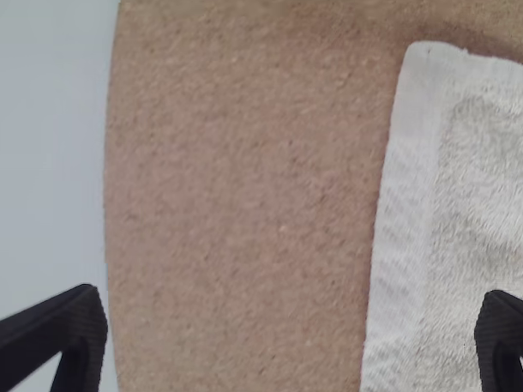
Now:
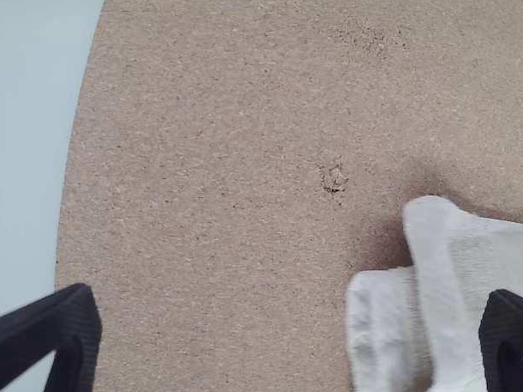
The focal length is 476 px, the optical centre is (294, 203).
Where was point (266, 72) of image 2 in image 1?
[335, 281]
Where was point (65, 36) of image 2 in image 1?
[72, 251]
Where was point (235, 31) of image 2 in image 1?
[284, 228]
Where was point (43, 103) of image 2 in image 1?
hidden
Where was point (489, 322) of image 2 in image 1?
on the gripper
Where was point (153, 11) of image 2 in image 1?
[168, 212]
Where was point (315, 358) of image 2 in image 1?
out of view
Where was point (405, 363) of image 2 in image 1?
out of view
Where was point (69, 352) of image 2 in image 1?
on the gripper
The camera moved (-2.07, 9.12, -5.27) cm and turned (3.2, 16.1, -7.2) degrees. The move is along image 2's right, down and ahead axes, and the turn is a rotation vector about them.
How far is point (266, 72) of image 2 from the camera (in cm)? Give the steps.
Same point in image 1: (335, 281)
Lens distortion: small
Without the rotation = (335, 281) rotated by (-3.2, -16.1, 7.2) degrees = (188, 306)
Parallax in y = 306 − 72 = 234 px
Pixels from centre = 306 − 203 = 103 px
Depth = (focal length × move down − pixels from centre × move ahead) / parallax = (476 × 9.12 − 103 × (-5.27)) / 234 = (4341.12 − (-542.81)) / 234 = 4883.93 / 234 = 20.9 cm
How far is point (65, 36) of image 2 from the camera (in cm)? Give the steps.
Same point in image 1: (72, 251)
Lens distortion: too large to triangulate
Estimated depth ≈ 18.4 cm
